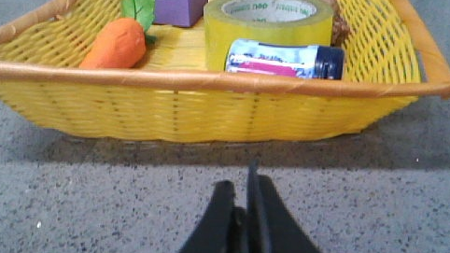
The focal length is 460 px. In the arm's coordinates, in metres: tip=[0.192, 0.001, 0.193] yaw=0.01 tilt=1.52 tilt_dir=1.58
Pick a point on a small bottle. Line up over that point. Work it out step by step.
Small bottle: at (308, 62)
Where the gripper would land: below the picture
Error right in the picture ≈ 0.042 m
Error up in the picture ≈ 0.186 m
Picture right, in the arm's axes = (cos(yaw), sin(yaw)) = (cos(0.01), sin(0.01)) = (1.000, 0.010)
Picture up, in the arm's axes = (-sin(yaw), cos(yaw)) = (-0.010, 1.000)
Move = error right * picture right + error up * picture up = 0.042 * (1.000, 0.010) + 0.186 * (-0.010, 1.000) = (0.040, 0.186) m
Target = tip + move = (0.192, 0.001) + (0.040, 0.186) = (0.232, 0.187) m
Distance to move = sqrt(0.040^2 + 0.186^2) = 0.190 m
Already lined up (within 0.02 m)? 0.190 >= 0.02, so no
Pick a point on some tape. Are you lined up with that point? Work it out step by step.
Tape: at (235, 22)
Where the gripper would land: below the picture
Error right in the picture ≈ -0.004 m
Error up in the picture ≈ 0.252 m
Picture right, in the arm's axes = (cos(yaw), sin(yaw)) = (cos(0.01), sin(0.01)) = (1.000, 0.010)
Picture up, in the arm's axes = (-sin(yaw), cos(yaw)) = (-0.010, 1.000)
Move = error right * picture right + error up * picture up = -0.004 * (1.000, 0.010) + 0.252 * (-0.010, 1.000) = (-0.007, 0.252) m
Target = tip + move = (0.192, 0.001) + (-0.007, 0.252) = (0.185, 0.253) m
Distance to move = sqrt((-0.007)^2 + 0.252^2) = 0.252 m
Lined up (within 0.02 m)? 0.252 >= 0.02, so no
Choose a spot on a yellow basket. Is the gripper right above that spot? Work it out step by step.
Yellow basket: at (169, 99)
Where the gripper would land: below the picture
Error right in the picture ≈ -0.043 m
Error up in the picture ≈ 0.139 m
Picture right, in the arm's axes = (cos(yaw), sin(yaw)) = (cos(0.01), sin(0.01)) = (1.000, 0.010)
Picture up, in the arm's axes = (-sin(yaw), cos(yaw)) = (-0.010, 1.000)
Move = error right * picture right + error up * picture up = -0.043 * (1.000, 0.010) + 0.139 * (-0.010, 1.000) = (-0.044, 0.139) m
Target = tip + move = (0.192, 0.001) + (-0.044, 0.139) = (0.148, 0.140) m
Distance to move = sqrt((-0.044)^2 + 0.139^2) = 0.146 m
Lined up (within 0.02 m)? 0.146 >= 0.02, so no
